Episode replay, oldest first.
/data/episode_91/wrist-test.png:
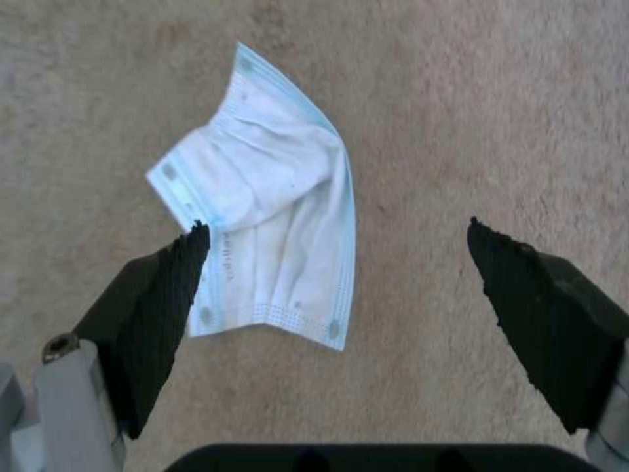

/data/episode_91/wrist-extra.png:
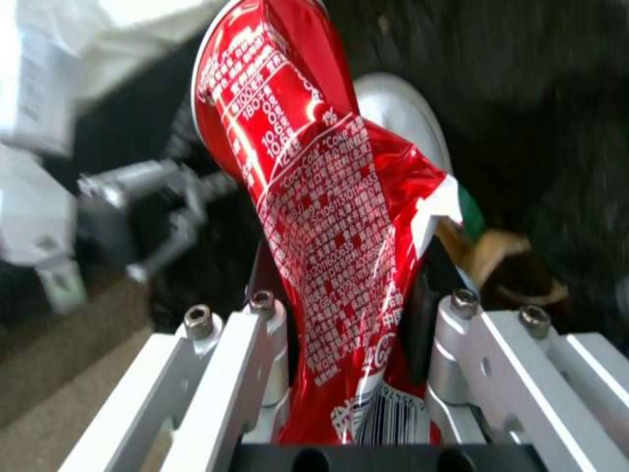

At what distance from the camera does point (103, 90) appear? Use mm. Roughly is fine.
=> Its depth is about 372 mm.
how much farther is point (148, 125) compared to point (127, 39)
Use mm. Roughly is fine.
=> Roughly 111 mm.
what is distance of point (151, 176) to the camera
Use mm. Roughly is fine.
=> Around 209 mm.
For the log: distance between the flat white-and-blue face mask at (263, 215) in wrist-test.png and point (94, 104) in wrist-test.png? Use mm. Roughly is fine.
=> It's about 103 mm.
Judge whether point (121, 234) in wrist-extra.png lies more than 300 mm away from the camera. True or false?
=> False
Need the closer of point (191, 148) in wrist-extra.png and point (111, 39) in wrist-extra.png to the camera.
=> Point (191, 148) in wrist-extra.png is nearer the lens.
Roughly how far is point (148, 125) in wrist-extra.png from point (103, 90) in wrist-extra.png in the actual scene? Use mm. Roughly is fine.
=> Somewhere around 71 mm.
